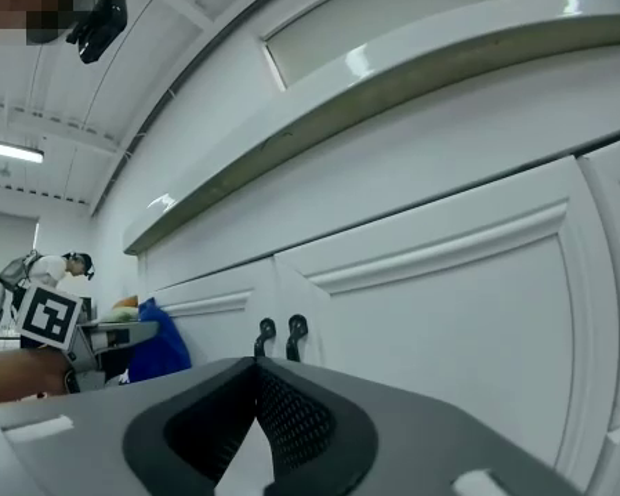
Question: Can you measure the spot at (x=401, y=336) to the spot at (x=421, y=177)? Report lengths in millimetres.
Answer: About 123 mm.

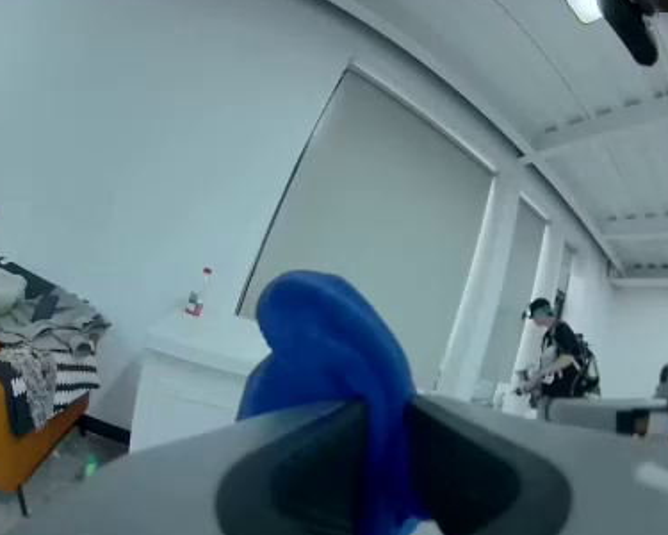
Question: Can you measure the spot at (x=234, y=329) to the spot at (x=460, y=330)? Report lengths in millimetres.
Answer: About 1603 mm.

